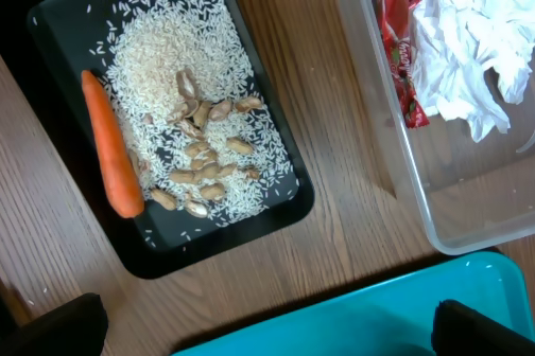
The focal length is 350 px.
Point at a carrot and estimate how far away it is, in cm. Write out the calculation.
Position in the image: (122, 189)
Edge pixels: (81, 72), (132, 216)
Span in pixels = √((132 - 81)² + (216 - 72)²) = 153 px
Physical span ≈ 13.4 cm
Depth = focal length × physical span / span in pixels = 350 × 13.4 / 153 = 30.7 cm
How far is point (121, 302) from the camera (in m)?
0.366
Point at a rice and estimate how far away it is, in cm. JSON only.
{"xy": [178, 36], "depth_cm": 29.7}
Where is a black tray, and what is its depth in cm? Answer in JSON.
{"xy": [44, 73], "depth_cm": 29.9}
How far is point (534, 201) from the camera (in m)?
0.354
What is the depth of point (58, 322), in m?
0.075
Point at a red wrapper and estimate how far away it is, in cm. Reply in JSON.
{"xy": [395, 22], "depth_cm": 27.2}
